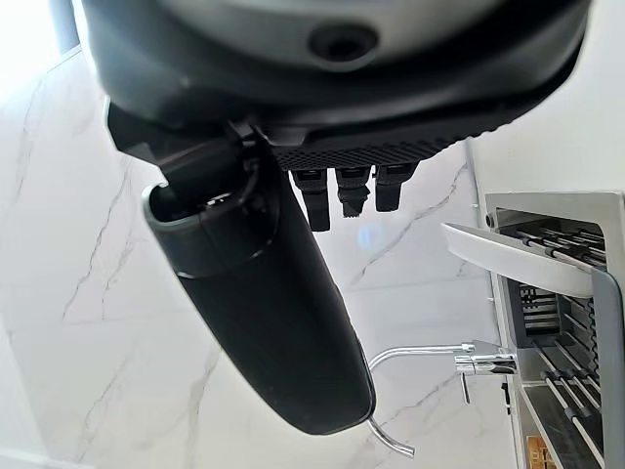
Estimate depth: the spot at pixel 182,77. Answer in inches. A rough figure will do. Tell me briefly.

The depth of the spot at pixel 182,77 is 2 inches.

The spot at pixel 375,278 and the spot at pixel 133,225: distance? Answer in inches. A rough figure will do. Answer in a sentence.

A straight line from the spot at pixel 375,278 to the spot at pixel 133,225 would be 30 inches long.

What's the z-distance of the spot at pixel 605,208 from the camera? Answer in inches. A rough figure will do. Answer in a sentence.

The distance from the camera to the spot at pixel 605,208 is 7 inches.

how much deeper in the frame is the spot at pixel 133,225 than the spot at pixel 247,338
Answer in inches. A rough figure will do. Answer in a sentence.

Taking the spot at pixel 247,338 as the reference, the spot at pixel 133,225 is farther away by 33 inches.

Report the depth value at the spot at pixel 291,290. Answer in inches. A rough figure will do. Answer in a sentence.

In camera coordinates, the spot at pixel 291,290 has a depth of 3 inches.

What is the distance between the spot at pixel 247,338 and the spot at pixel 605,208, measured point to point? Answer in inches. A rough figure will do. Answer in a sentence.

As the crow flies, the spot at pixel 247,338 to the spot at pixel 605,208 is 10 inches.

